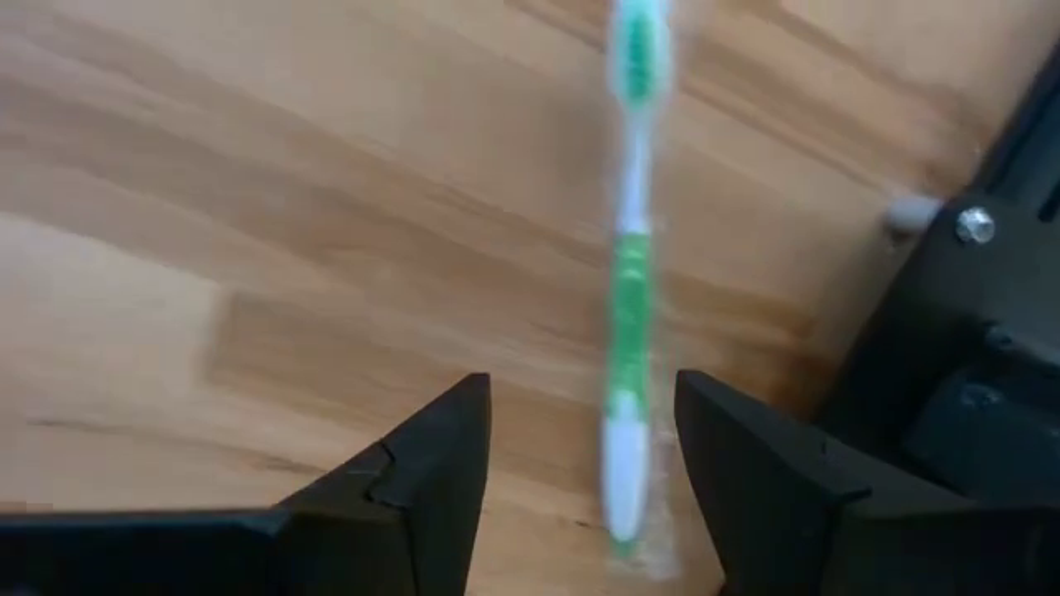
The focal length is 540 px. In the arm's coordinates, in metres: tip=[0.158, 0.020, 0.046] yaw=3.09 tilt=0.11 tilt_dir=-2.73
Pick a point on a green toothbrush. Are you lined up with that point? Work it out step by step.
Green toothbrush: at (628, 283)
Where the gripper would land: (557, 303)
Error right in the image ≈ 0.021 m
Error up in the image ≈ 0.005 m
Image right, in the arm's axes = (cos(yaw), sin(yaw)) = (cos(3.09), sin(3.09)) = (-0.999, 0.052)
Image up, in the arm's axes = (-sin(yaw), cos(yaw)) = (-0.052, -0.999)
Move = error right × image right + error up × image up = 0.021 × (-0.999, 0.052) + 0.005 × (-0.052, -0.999) = (-0.021, -0.004) m
Target = tip + move = (0.158, 0.020) + (-0.021, -0.004) = (0.137, 0.016) m
Length of the move = √((-0.021)² + (-0.004)²) = 0.021 m
Lined up (within 0.02 m)? 0.021 ≥ 0.02, so no
